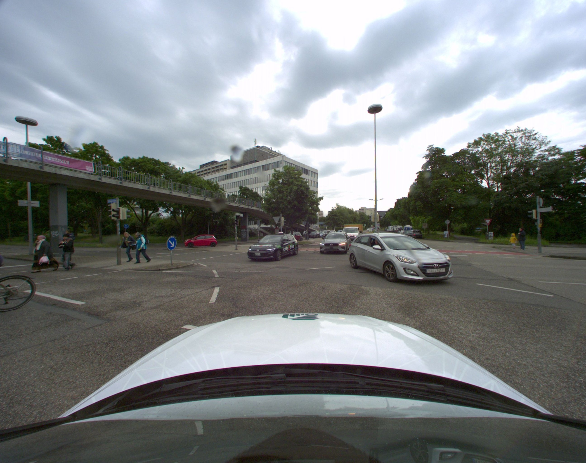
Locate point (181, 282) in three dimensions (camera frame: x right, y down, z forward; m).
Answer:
(-3.68, 1.65, 6.98)

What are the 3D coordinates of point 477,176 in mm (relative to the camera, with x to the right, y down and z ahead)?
(25018, -7338, 30438)

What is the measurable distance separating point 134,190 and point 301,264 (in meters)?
16.8

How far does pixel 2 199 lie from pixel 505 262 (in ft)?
200

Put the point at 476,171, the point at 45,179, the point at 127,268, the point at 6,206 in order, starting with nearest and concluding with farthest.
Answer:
1. the point at 127,268
2. the point at 45,179
3. the point at 476,171
4. the point at 6,206

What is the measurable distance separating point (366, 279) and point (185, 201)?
2256 centimetres

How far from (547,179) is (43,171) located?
43.9m

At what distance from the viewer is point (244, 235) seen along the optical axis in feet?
114

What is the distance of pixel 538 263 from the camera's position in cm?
976

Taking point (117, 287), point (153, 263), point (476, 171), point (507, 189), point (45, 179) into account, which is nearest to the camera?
point (117, 287)

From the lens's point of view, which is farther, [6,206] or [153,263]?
[6,206]

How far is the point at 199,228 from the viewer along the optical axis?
4096 centimetres

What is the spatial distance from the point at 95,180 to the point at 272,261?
47.3 feet

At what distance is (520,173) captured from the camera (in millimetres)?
25960

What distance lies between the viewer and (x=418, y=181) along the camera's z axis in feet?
127

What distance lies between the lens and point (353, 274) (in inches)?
309

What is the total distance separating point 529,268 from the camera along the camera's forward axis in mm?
8488

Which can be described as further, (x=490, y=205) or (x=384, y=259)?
(x=490, y=205)

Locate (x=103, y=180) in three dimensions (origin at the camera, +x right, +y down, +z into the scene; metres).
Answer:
(-14.02, -3.58, 15.87)

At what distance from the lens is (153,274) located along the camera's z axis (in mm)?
8319

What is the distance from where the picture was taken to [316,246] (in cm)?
2193

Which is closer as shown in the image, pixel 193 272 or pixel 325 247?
pixel 193 272

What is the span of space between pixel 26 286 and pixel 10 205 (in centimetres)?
5281
